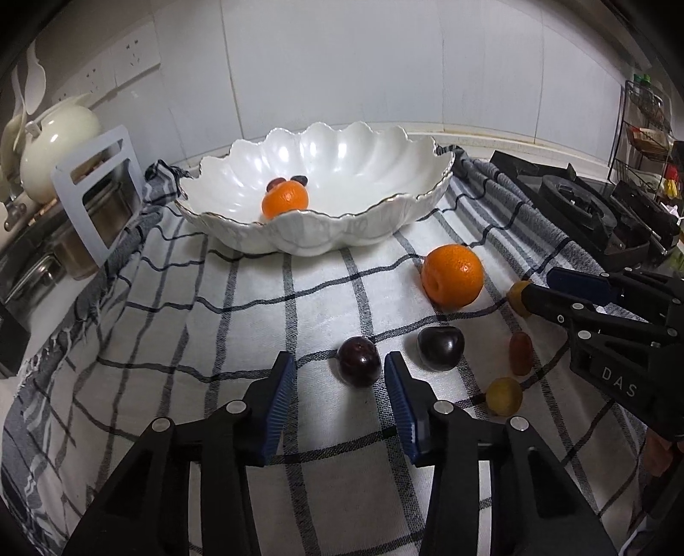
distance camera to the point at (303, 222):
15.2 cm
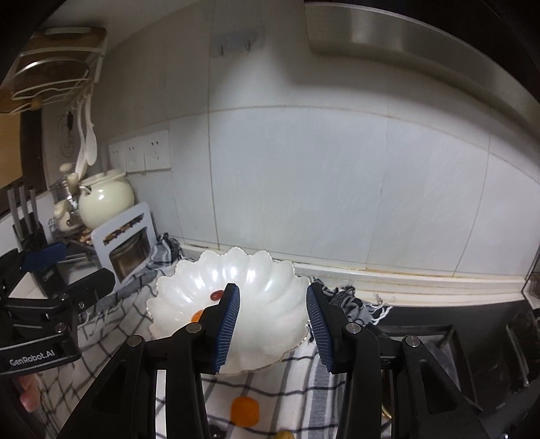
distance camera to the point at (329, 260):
43.4 cm
